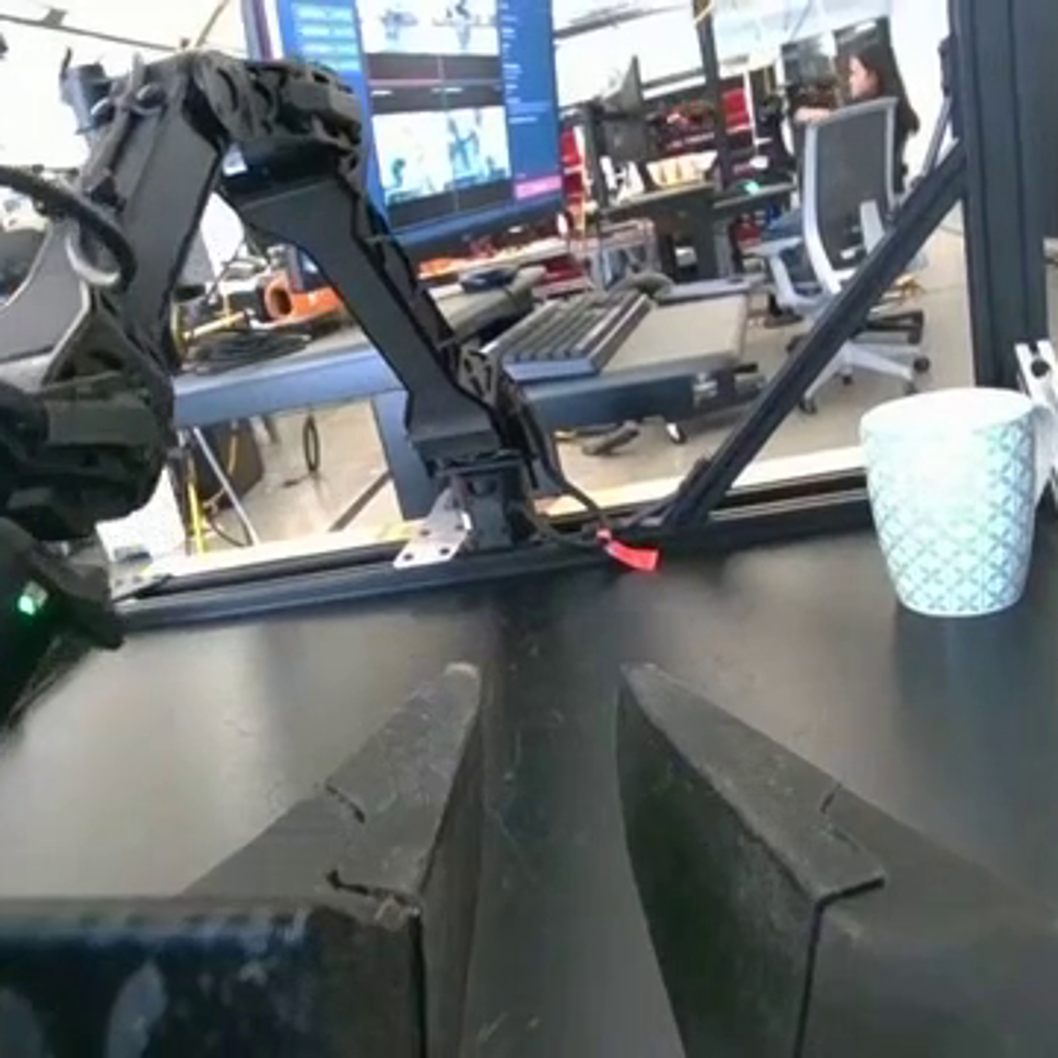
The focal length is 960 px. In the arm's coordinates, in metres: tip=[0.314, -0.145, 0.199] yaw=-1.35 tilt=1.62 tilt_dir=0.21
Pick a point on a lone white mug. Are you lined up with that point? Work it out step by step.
Lone white mug: at (956, 501)
Spot straight below the gripper: below the picture
Offset right in the picture ≈ 0.223 m
Offset up in the picture ≈ 0.362 m
Picture right, in the arm's axes = (cos(yaw), sin(yaw)) = (cos(-1.35), sin(-1.35)) = (0.219, -0.976)
Picture up, in the arm's axes = (-sin(yaw), cos(yaw)) = (0.976, 0.219)
Move = offset right · picture right + offset up · picture up = 0.223 · (0.219, -0.976) + 0.362 · (0.976, 0.219) = (0.402, -0.138) m
New position = tip + move = (0.314, -0.145) + (0.402, -0.138) = (0.716, -0.283) m
Distance to move = √(0.402² + (-0.138)²) = 0.425 m
Lined up (within 0.02 m)? 0.425 ≥ 0.02, so no
